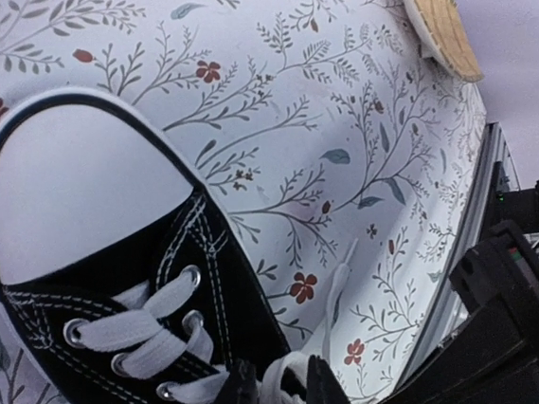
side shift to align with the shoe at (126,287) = left by 0.044 m
